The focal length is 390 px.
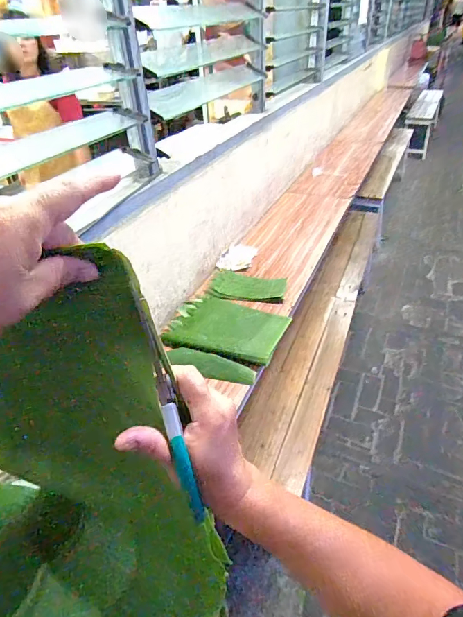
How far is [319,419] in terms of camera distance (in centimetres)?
120.8

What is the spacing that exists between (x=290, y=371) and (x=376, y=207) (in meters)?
1.602

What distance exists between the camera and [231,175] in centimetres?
124.9

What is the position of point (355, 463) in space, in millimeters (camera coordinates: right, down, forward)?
(486, 608, 1528)

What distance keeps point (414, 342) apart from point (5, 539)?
2.176m

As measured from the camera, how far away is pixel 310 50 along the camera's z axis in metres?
1.878

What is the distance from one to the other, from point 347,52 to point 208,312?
7.105 feet

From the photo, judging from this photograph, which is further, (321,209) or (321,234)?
(321,209)

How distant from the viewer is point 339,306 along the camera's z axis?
1616 millimetres

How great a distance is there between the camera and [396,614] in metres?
0.309

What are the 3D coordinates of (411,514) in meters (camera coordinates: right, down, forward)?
(0.669, 0.764, 1.448)

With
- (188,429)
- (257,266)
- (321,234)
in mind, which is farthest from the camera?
(321,234)

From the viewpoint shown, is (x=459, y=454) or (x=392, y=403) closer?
(x=459, y=454)

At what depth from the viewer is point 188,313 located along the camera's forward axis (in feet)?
3.675

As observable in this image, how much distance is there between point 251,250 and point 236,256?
7.1 cm

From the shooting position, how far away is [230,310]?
1115mm

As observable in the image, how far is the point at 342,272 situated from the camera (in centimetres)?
186.9

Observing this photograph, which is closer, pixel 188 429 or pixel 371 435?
pixel 188 429

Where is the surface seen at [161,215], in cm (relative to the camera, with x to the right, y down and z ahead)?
(-18.4, -24.4, 102.1)

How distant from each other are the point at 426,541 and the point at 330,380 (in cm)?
66.9

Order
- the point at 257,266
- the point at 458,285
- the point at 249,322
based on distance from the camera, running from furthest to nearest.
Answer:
the point at 458,285 → the point at 257,266 → the point at 249,322

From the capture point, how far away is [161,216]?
102.2 centimetres

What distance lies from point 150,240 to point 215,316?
27.2 centimetres
